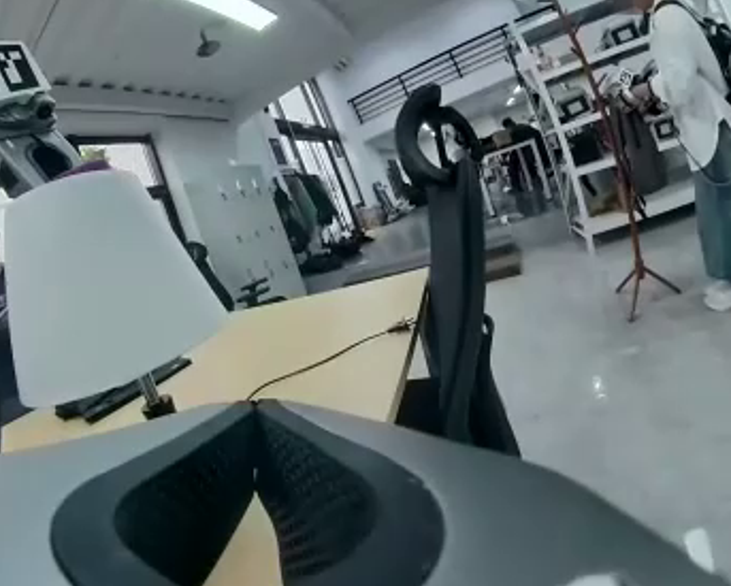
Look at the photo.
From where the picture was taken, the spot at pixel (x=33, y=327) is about 5.7 in away.
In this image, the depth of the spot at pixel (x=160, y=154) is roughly 106.6 in.
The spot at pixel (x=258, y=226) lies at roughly 125.1 in from the camera.
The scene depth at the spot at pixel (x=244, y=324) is 40.6 in.
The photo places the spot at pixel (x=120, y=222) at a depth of 7.4 in.
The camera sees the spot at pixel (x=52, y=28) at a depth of 38.5 in.
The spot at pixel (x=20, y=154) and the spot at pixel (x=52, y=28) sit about 93.8 in from each other.
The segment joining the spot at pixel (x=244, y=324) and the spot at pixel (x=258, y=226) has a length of 94.1 in.
